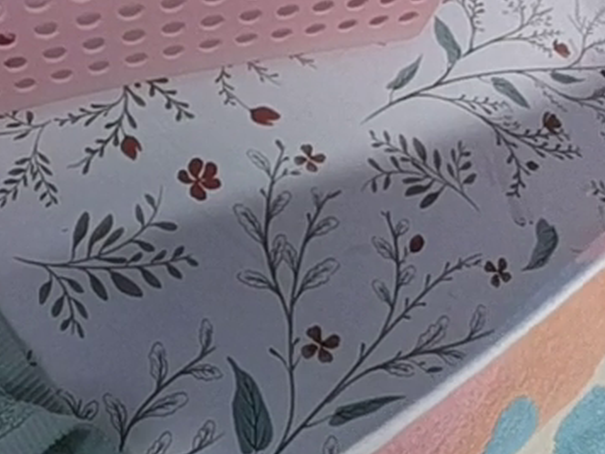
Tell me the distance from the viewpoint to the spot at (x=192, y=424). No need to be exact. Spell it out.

Nineteen centimetres.

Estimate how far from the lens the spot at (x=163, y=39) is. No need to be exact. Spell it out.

Twenty centimetres.

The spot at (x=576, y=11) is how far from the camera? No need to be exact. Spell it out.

Thirty centimetres.

